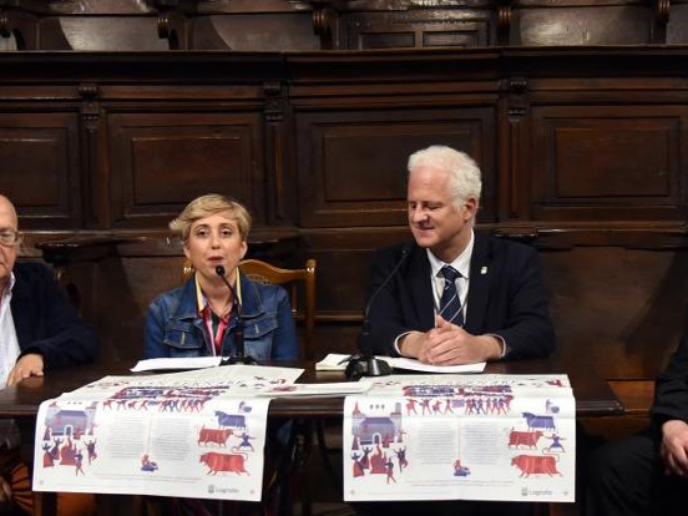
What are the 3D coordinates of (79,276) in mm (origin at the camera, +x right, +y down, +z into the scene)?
(-983, 68, 4751)

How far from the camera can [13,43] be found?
227 inches

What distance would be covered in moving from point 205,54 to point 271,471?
7.41ft

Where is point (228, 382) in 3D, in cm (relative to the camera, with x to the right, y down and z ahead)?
(-26, 28, 288)

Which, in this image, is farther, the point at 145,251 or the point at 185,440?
the point at 145,251

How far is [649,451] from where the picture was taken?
3.21 meters

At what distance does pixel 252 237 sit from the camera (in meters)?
4.87

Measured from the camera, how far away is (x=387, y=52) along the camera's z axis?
4.96 m

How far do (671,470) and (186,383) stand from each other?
124cm

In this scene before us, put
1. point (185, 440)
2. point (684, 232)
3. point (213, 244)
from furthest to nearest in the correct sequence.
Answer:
point (684, 232) → point (213, 244) → point (185, 440)

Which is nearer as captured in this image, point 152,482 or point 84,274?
point 152,482

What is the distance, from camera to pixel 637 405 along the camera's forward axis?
4.41 m

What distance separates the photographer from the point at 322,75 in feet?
16.6

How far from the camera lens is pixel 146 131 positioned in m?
5.15

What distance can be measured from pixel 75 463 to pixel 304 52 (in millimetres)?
2598

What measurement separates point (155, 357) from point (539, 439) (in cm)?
123

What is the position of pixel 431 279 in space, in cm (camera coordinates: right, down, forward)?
(25, 6, 359)

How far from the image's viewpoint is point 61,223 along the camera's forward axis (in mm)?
5192

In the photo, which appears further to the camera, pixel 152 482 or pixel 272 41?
pixel 272 41

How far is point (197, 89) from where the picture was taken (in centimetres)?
512

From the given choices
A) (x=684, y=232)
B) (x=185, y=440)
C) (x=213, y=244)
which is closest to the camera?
(x=185, y=440)

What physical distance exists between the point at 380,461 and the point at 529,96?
2684mm

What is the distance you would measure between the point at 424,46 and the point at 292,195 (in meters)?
0.92
